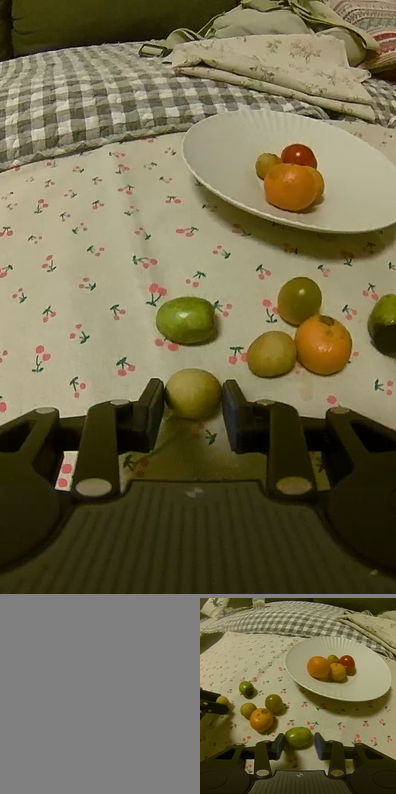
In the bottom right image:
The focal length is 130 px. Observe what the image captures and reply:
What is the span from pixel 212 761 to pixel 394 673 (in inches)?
13.77

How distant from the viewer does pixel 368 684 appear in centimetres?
20.6

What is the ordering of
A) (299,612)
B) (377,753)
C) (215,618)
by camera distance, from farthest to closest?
(215,618) > (299,612) > (377,753)

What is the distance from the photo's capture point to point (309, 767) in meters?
0.140

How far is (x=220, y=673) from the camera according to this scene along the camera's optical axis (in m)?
0.290

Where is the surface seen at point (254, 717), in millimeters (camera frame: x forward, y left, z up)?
(169, 62, -29)

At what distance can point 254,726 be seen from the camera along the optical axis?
16.8 centimetres

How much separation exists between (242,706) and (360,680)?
21.9 cm

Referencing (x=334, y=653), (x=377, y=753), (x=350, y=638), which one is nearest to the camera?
(x=377, y=753)

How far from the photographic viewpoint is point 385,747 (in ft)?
0.469

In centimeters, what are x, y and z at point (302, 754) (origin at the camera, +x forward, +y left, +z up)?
(15.2, -0.6, -7.6)

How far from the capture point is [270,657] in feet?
1.003

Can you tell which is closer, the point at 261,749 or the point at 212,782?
the point at 212,782

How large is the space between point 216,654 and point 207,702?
31.8cm

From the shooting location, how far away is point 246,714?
18.3 centimetres

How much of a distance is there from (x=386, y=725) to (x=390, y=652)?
23.3 centimetres

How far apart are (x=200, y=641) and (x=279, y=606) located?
669 mm

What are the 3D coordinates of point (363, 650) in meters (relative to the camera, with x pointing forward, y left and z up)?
(0.260, -0.155, 0.111)

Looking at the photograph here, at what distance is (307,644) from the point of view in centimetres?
27.8

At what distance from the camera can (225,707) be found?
0.180 meters

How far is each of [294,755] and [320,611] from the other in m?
0.522

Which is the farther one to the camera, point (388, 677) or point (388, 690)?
point (388, 677)

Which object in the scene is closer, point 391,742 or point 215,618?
point 391,742
